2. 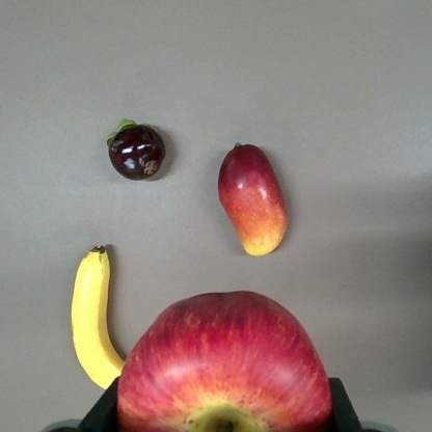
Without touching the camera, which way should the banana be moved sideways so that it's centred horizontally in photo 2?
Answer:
Right
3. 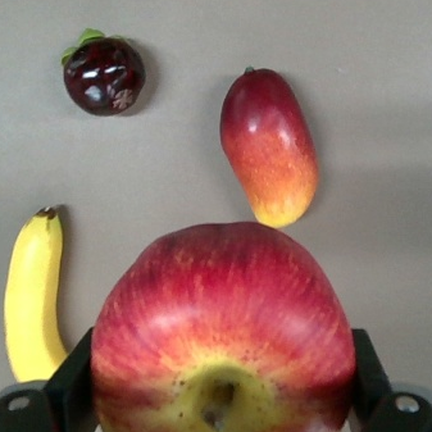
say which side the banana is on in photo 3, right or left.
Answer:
Left
